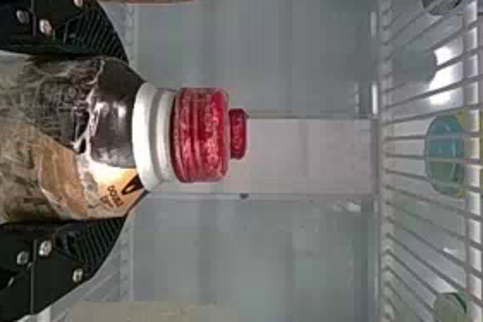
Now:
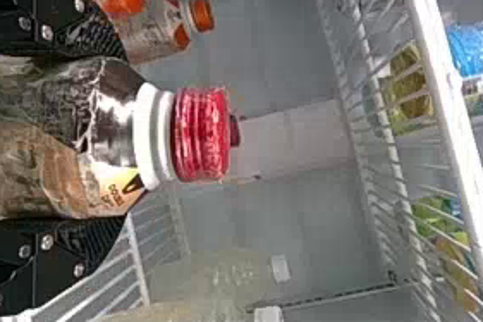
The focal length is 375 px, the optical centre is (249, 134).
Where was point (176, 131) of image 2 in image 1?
moved
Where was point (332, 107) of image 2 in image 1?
[364, 130]
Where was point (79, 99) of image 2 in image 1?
moved
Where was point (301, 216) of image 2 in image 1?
[291, 258]
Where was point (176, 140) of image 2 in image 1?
moved
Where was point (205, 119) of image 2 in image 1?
moved
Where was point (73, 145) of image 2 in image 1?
moved
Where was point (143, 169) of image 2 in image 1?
moved
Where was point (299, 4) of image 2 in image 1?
out of view
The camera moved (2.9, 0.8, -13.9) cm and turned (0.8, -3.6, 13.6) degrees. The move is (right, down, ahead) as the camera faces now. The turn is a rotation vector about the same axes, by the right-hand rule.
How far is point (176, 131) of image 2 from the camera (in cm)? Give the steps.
In image 1: it moved, so can't triangulate
Depth by eye ≈ 14.7 cm
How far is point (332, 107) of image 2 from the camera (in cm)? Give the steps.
In image 1: (364, 130)
Lens distortion: small
Without the rotation = (364, 130) rotated by (-0.8, 3.6, -13.6) degrees = (386, 105)
Disparity in x = 386 - 332 = 54 px
Pixels from centre = 386 - 249 = 137 px
Depth = (focal length * move right - pixels from centre * move ahead) / disparity = (375 * 2.9 - 137 * (-13.9)) / 54 = (1087.5 - (-1904.3)) / 54 = 2991.8 / 54 = 55.4 cm
